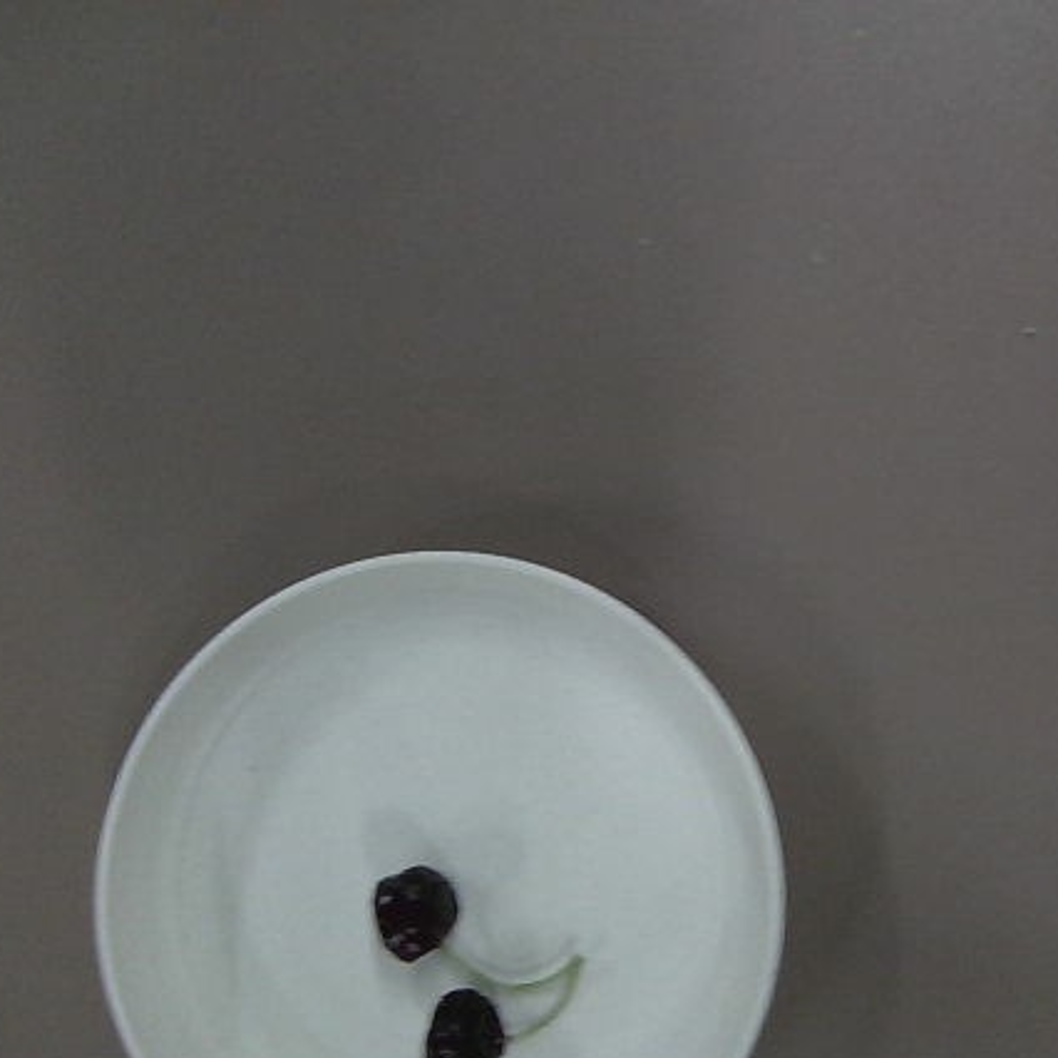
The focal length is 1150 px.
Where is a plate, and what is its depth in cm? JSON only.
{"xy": [192, 743], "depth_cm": 33.8}
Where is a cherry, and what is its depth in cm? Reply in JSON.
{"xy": [465, 1044], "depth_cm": 33.3}
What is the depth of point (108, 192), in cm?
36.1
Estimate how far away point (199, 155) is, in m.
0.359
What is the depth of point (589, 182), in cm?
35.1
